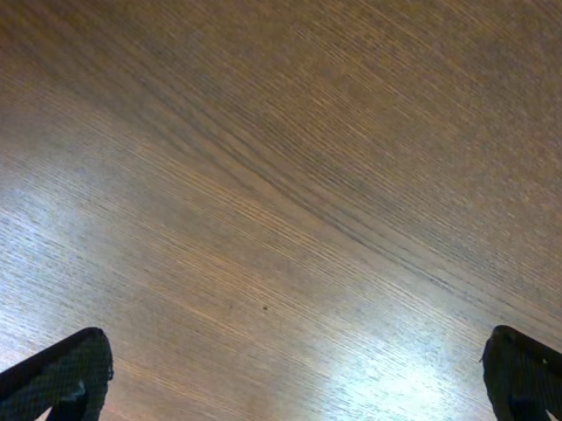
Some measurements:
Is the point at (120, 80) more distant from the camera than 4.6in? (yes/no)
yes
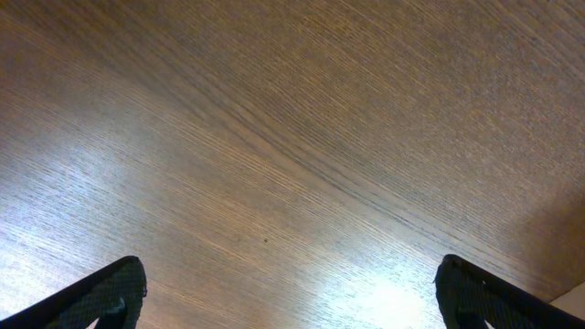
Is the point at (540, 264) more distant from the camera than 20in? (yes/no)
no
